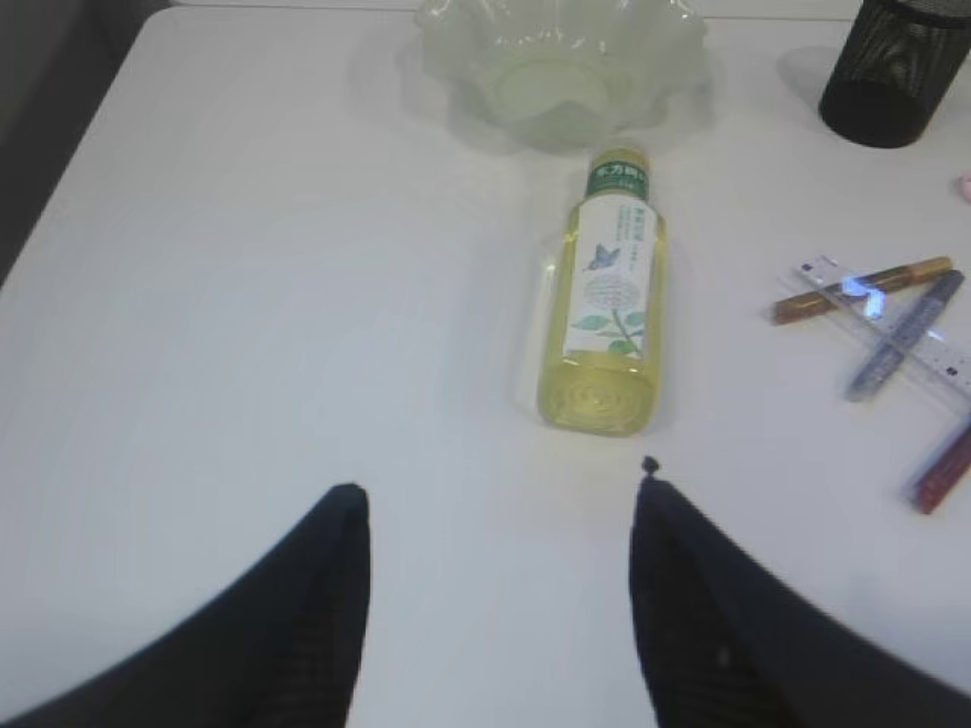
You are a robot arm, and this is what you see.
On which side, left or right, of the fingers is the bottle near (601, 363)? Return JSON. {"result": "right"}
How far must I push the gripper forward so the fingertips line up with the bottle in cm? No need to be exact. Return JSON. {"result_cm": 23}
